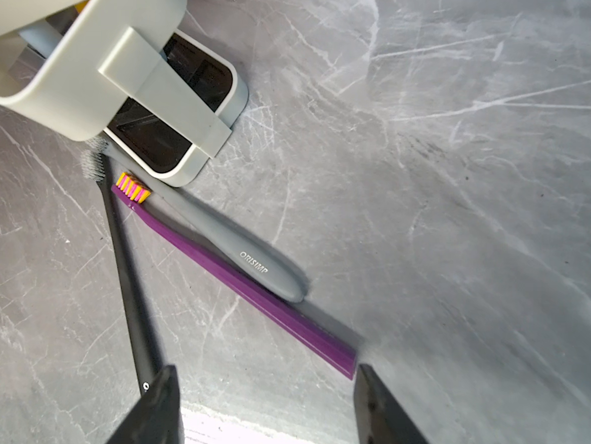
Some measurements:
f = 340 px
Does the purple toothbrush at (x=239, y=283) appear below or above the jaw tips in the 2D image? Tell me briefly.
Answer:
The purple toothbrush at (x=239, y=283) appears above the jaw tips in the 2D image.
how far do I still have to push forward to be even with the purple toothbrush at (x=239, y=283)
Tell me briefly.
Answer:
About 0.083 metres, forward only.
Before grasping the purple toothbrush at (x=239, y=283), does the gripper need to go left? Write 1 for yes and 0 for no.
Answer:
1
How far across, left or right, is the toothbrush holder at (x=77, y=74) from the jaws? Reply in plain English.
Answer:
Roughly 0.071 metres to the left for the toothbrush holder at (x=77, y=74).
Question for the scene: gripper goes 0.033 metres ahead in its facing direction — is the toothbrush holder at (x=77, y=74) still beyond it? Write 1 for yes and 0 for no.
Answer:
1
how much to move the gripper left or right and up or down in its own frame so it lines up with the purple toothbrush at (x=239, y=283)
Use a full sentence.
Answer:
It's 0.016 metres to the left and 0.038 metres down in the gripper's frame.
